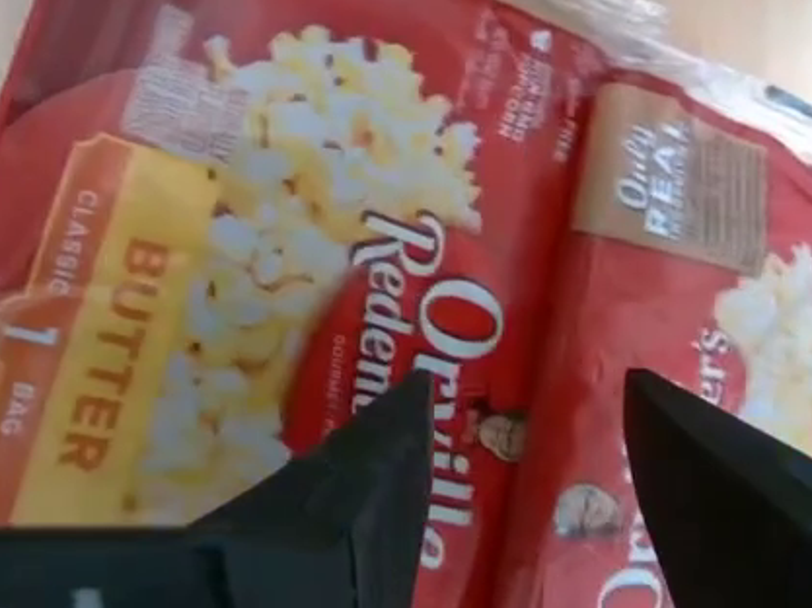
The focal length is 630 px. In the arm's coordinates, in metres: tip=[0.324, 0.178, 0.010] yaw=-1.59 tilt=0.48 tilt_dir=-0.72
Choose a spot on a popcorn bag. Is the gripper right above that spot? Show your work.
Popcorn bag: at (258, 234)
Spot straight below the gripper: (519, 381)
Offset right in the image ≈ -0.047 m
Offset up in the image ≈ 0.026 m
Image right, in the arm's axes = (cos(yaw), sin(yaw)) = (cos(-1.59), sin(-1.59)) = (-0.019, -1.000)
Image up, in the arm's axes = (-sin(yaw), cos(yaw)) = (1.000, -0.019)
Move = offset right × image right + offset up × image up = -0.047 × (-0.019, -1.000) + 0.026 × (1.000, -0.019) = (0.027, 0.047) m
Target = tip + move = (0.324, 0.178) + (0.027, 0.047) = (0.351, 0.225) m
Distance to move = √(0.027² + 0.047²) = 0.054 m
Lined up (within 0.02 m)? 0.054 ≥ 0.02, so no
